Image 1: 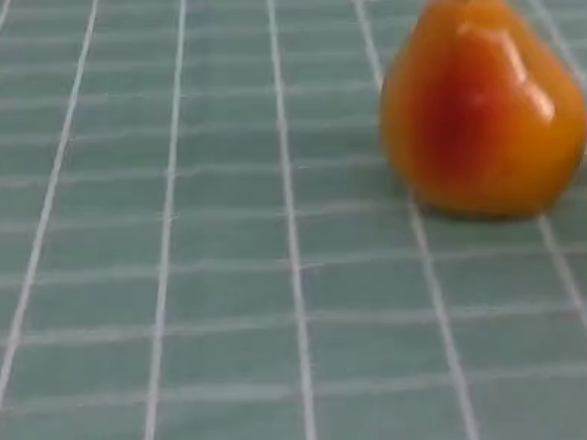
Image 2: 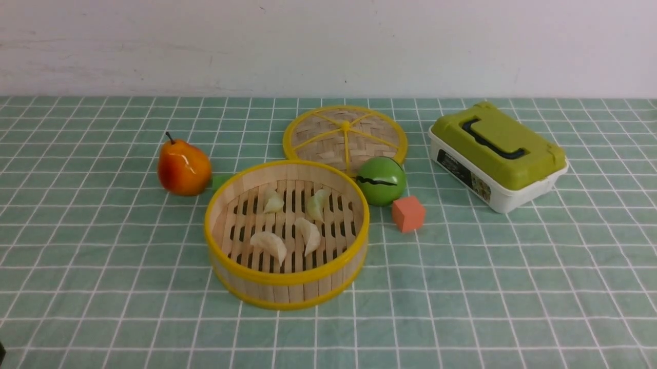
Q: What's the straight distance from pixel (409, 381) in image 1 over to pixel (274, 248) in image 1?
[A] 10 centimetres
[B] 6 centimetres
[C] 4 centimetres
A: A
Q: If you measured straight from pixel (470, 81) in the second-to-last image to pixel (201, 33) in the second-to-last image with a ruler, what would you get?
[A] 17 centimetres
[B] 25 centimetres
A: B
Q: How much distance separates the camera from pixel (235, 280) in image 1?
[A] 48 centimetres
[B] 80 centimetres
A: A
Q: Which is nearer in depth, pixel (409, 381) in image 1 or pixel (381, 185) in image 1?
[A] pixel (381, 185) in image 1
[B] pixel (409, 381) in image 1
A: B
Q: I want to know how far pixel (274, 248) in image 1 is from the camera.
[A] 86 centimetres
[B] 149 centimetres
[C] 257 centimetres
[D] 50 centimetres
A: D
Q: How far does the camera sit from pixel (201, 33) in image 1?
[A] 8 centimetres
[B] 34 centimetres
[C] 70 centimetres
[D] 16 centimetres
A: C
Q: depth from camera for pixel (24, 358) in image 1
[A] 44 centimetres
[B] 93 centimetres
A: A
